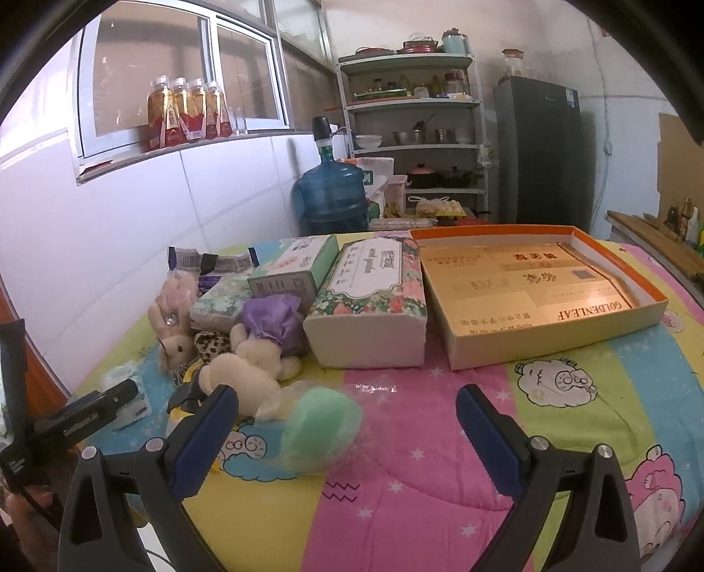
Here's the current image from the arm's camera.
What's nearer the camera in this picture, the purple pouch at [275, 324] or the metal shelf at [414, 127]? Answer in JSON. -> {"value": "purple pouch"}
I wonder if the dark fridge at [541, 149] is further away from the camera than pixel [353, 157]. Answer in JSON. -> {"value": false}
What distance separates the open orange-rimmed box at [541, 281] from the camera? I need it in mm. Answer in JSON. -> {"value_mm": 255}
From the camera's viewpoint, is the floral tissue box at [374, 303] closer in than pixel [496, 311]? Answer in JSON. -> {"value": true}
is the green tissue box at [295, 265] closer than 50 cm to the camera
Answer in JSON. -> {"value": true}
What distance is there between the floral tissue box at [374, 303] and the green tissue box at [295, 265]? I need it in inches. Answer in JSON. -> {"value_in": 3.4}
